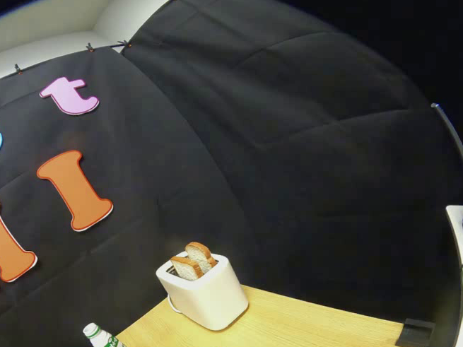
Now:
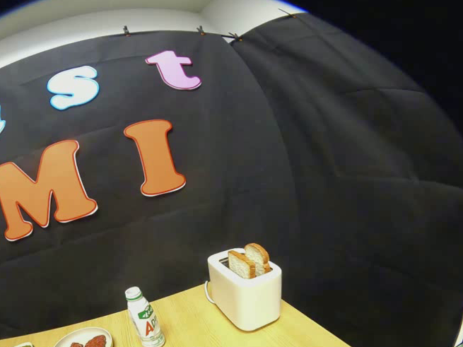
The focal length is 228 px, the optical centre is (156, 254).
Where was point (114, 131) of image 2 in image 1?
[28, 176]
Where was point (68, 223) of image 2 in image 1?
[16, 281]
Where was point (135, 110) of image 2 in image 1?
[42, 149]
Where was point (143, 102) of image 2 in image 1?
[48, 139]
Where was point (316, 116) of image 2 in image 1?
[216, 98]
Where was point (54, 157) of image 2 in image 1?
out of view
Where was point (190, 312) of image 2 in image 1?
[161, 328]
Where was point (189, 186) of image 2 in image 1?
[117, 207]
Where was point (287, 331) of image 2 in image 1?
[262, 316]
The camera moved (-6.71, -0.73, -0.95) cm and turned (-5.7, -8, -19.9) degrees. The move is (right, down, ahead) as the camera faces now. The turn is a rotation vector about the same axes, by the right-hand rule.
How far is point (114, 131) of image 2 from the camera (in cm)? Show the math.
In image 1: (28, 176)
Lens distortion: too large to triangulate
Depth ≈ 65.3 cm
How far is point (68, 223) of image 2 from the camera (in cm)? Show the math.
In image 1: (16, 281)
Lens distortion: too large to triangulate
Depth ≈ 71.9 cm
